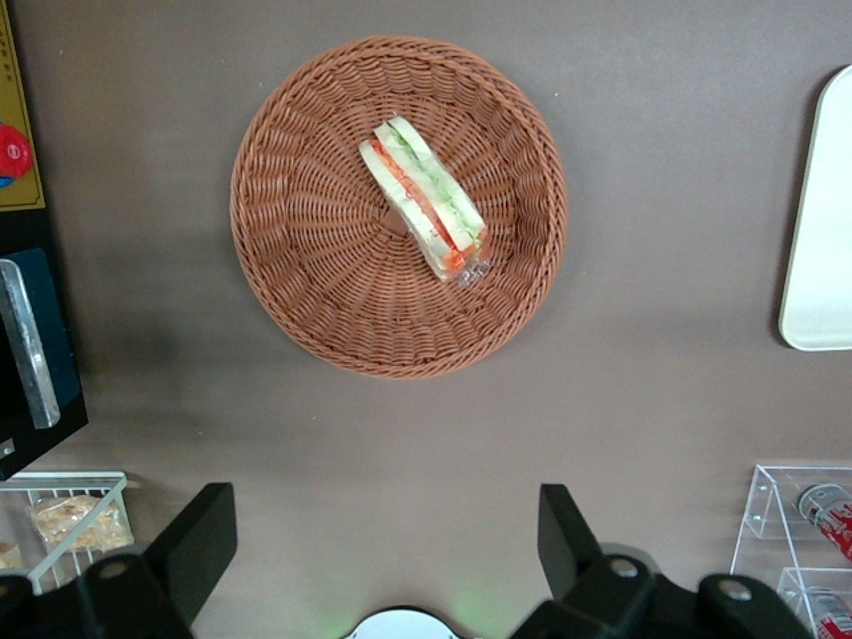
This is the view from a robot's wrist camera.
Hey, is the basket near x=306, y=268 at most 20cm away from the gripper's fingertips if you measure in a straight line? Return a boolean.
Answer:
False
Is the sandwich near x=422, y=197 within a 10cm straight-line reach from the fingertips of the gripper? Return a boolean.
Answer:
False
